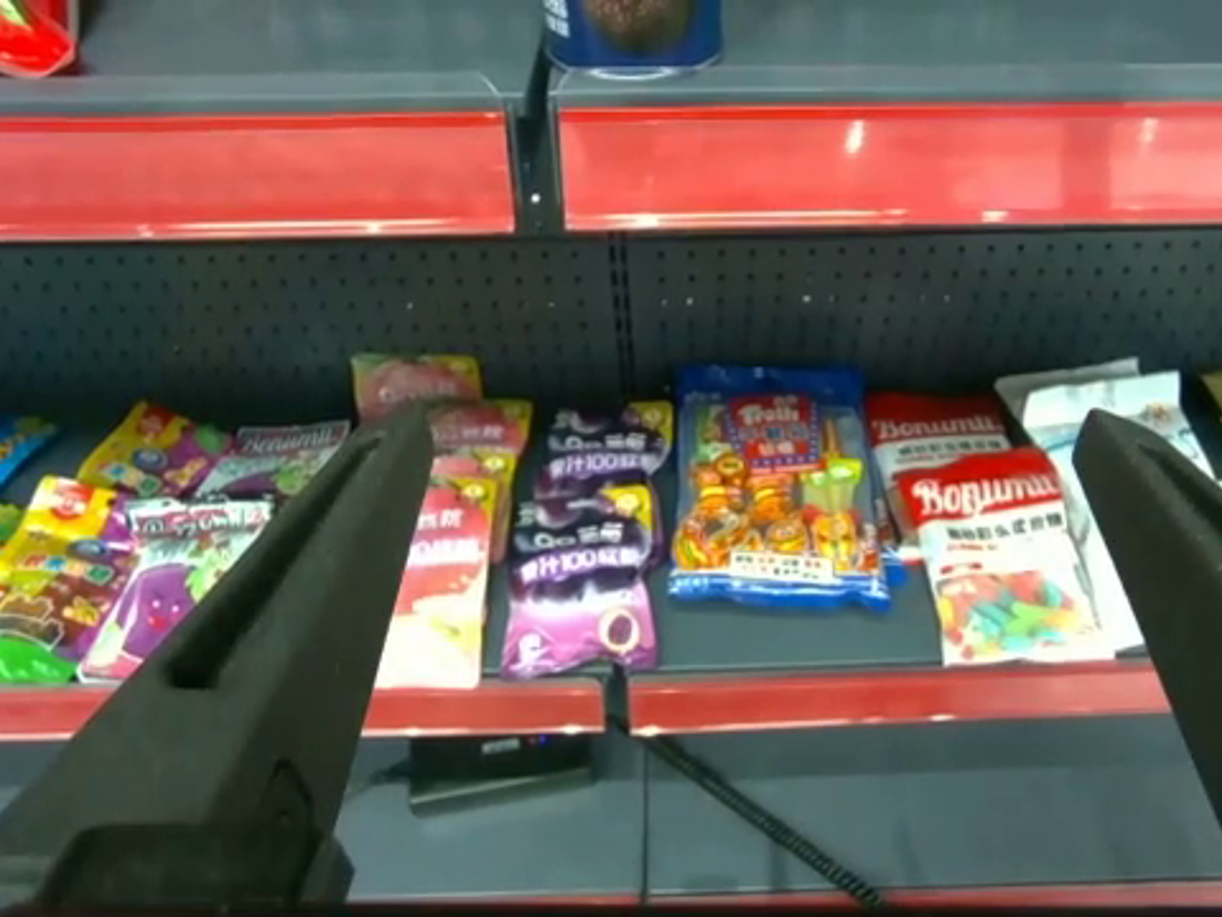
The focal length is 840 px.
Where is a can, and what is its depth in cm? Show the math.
Pixel: (632, 39)
Endpoints: (546, 39), (721, 39)
Size in the image = 721 - 546 = 175 px
True size ~ 6.2 cm
Distance = focal length * true size / size in the image = 840 * 6.2 / 175 = 29.8 cm
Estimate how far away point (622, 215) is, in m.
0.289
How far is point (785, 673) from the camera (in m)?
0.583
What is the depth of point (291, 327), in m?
0.714
